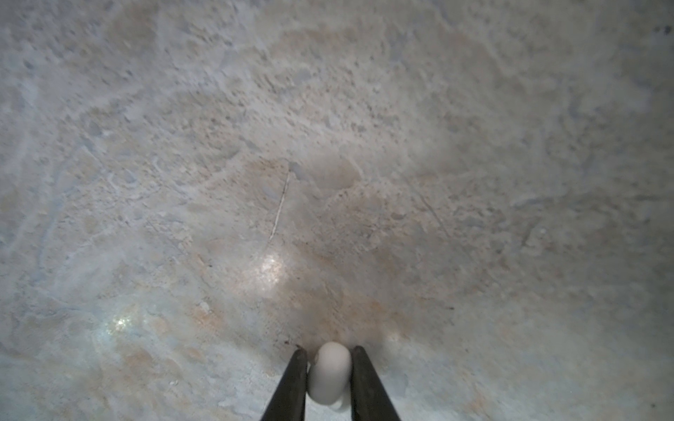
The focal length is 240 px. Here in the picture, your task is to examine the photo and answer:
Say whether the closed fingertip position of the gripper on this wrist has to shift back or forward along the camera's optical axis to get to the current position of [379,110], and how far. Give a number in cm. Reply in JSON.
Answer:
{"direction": "back", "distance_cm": 2.0}

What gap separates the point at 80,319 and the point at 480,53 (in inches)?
7.24

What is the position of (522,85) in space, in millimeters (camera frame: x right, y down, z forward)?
(59, -39, 71)

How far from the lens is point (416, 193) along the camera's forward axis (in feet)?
0.264

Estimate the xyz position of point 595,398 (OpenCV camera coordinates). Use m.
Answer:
(0.105, 0.063, 0.092)

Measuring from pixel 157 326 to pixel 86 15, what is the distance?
0.356 feet

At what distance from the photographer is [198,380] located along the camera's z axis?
10.9 centimetres

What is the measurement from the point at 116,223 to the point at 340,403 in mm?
114

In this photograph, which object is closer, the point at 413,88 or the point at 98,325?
the point at 413,88

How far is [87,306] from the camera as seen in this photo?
0.343 feet

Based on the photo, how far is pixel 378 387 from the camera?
7.2cm

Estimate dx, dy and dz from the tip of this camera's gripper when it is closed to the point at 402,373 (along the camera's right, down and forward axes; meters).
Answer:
(0.031, 0.007, 0.002)

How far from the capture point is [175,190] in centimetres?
8.8

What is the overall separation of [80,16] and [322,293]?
0.119 meters

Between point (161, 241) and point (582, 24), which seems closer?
point (582, 24)

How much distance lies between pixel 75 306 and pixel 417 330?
0.486 ft

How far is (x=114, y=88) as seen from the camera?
3.21 inches

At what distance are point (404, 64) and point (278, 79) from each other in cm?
4.0

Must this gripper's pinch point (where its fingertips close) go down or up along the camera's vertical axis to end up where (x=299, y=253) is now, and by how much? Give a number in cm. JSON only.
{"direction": "up", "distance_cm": 4.0}

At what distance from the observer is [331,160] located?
0.264 ft

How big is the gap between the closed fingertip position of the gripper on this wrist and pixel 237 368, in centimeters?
4.2

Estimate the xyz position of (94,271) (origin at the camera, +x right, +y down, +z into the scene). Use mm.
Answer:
(-98, 19, 100)

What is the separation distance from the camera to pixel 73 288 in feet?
0.338

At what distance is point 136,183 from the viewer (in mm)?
89
